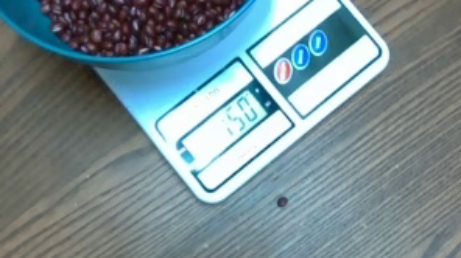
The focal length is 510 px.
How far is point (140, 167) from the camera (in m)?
0.324
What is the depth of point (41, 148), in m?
0.330
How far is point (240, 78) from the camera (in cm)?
31.1
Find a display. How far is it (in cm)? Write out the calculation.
Position in the image: (239, 115)
Edge pixels: (190, 153), (258, 101)
Size in the image = sqrt((258 - 190)**2 + (153 - 101)**2) = 86 px
Real size ~ 5.3 cm
Distance = focal length * real size / size in the image = 510 * 5.3 / 86 = 31.4 cm
